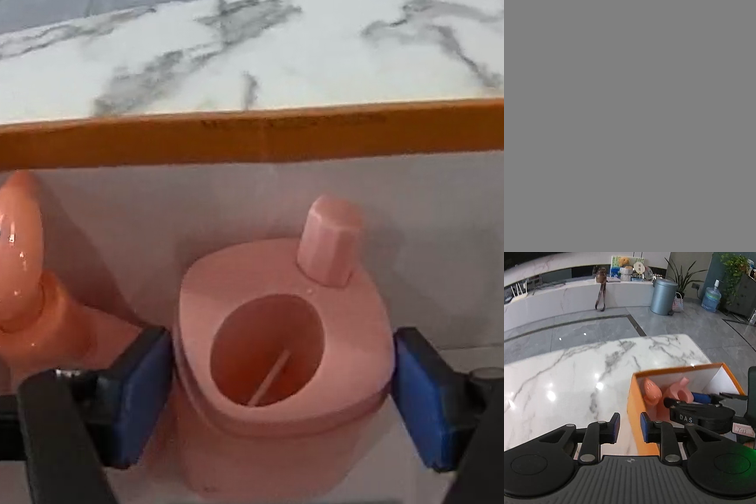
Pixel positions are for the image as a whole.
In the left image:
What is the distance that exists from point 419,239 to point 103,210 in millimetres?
85

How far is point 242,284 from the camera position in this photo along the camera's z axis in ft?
0.446

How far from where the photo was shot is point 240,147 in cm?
15.1

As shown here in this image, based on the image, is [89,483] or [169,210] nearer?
[89,483]

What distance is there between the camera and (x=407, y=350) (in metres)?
0.117

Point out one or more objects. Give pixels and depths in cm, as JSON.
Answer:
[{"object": "peach bottle", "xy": [6, 263], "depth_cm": 15.4}, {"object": "pink holder", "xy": [283, 366], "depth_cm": 13.8}, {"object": "orange box", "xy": [319, 133], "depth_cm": 14.6}]

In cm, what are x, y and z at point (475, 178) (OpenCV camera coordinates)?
(5.4, -1.7, 15.2)

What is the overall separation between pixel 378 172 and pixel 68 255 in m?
0.090

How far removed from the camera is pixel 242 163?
15.4 centimetres

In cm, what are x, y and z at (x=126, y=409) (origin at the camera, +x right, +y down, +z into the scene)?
(-1.9, 2.4, 9.6)

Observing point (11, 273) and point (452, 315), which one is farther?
point (452, 315)

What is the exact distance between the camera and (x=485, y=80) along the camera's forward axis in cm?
30.3

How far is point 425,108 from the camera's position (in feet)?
0.450

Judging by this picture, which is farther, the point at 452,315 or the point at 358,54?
the point at 358,54

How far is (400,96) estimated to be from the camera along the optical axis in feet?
1.007

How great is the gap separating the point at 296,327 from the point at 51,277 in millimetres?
74

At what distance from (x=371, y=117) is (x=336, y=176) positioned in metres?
0.019

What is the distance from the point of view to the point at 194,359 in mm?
124
